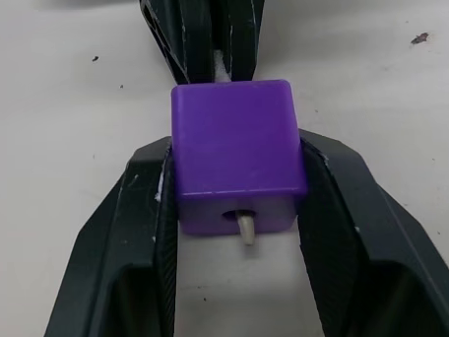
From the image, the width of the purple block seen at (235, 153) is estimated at 0.026m.
